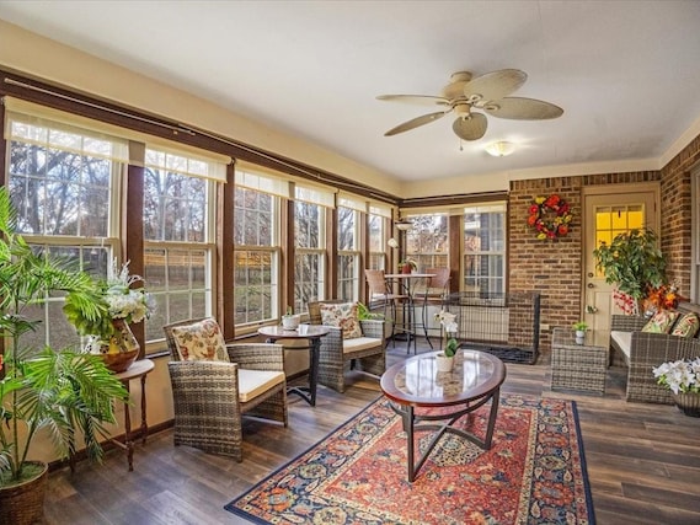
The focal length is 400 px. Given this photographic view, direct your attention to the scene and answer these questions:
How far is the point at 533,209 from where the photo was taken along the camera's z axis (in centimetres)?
547

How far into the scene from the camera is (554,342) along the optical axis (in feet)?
12.6

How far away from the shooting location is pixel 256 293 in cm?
388

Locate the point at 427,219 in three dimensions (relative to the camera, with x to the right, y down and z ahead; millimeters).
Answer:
(1261, -701, 6479)

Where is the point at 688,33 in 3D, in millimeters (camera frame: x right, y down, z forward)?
(1868, -1264, 2212)

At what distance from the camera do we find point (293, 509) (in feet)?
6.45

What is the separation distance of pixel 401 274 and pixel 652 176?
11.0ft

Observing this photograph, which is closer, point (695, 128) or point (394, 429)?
point (394, 429)

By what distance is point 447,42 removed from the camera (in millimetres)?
2270

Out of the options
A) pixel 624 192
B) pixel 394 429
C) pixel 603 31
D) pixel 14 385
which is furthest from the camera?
pixel 624 192

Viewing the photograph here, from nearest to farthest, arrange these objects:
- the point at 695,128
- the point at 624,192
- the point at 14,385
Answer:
the point at 14,385, the point at 695,128, the point at 624,192

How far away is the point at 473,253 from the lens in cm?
613

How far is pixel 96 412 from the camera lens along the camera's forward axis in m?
1.92

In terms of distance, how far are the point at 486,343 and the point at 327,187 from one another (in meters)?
3.23

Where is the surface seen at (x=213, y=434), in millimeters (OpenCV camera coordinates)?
(-871, 1098, 2520)

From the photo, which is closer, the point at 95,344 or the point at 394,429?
the point at 95,344

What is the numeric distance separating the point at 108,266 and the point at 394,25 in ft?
7.78

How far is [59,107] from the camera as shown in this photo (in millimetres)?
2358

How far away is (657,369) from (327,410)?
8.99 feet

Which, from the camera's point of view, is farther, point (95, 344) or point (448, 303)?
point (448, 303)

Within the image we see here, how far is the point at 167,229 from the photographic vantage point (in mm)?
3092

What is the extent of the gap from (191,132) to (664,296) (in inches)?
176

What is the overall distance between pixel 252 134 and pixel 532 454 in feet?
10.8
